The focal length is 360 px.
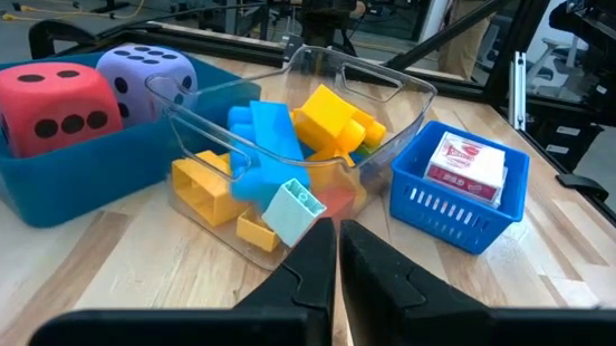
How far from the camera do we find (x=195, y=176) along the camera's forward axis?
30.0 centimetres

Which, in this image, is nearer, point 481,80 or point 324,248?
point 324,248

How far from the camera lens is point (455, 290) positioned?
63 mm

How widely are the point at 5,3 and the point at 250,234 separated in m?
4.423

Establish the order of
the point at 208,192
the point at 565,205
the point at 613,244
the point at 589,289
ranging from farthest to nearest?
the point at 565,205 > the point at 613,244 > the point at 589,289 > the point at 208,192

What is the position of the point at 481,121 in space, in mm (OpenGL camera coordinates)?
(306, 92, -637)

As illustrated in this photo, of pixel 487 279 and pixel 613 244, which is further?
pixel 613 244

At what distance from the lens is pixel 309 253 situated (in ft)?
0.259

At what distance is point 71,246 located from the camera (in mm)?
265

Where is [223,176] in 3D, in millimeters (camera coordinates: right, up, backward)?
(-66, -3, -282)

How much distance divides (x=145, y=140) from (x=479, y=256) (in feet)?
1.019

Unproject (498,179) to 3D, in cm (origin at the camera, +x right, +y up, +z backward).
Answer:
(17.6, -0.6, -33.3)

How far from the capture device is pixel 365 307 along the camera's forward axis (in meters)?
0.076

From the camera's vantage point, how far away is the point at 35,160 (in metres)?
0.237

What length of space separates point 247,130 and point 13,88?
0.181m

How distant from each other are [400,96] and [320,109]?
395mm

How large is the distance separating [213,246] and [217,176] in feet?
0.185

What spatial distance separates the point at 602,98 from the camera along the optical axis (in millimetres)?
737

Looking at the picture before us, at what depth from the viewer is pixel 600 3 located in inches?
30.99

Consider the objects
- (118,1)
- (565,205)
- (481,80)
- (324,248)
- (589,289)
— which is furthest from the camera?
(118,1)

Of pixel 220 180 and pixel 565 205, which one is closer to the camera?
pixel 220 180

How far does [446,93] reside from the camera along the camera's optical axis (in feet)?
2.376

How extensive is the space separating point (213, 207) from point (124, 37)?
1.778ft
